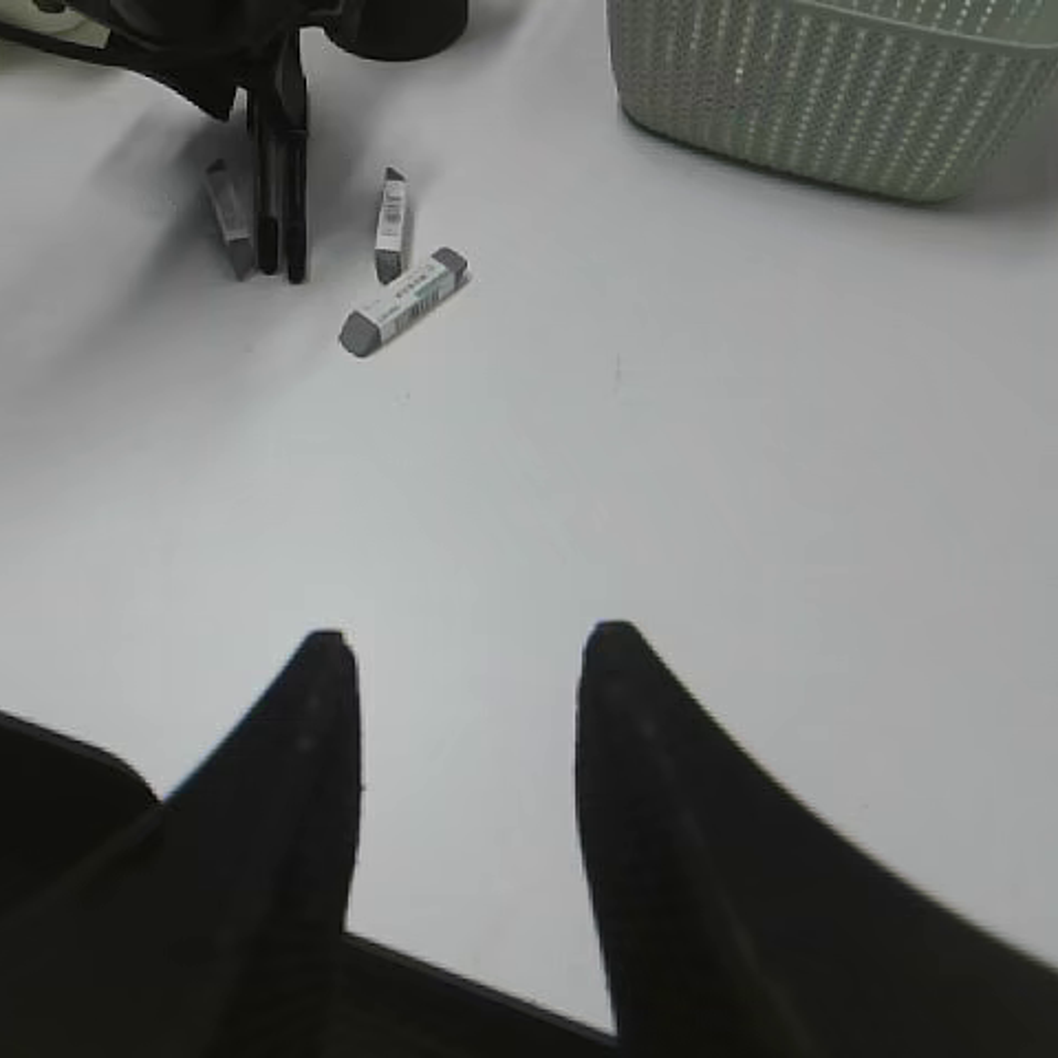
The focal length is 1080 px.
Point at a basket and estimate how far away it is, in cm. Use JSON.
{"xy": [884, 98], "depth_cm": 44.1}
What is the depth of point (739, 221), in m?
0.478
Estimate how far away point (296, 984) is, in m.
0.082
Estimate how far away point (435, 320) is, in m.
0.442
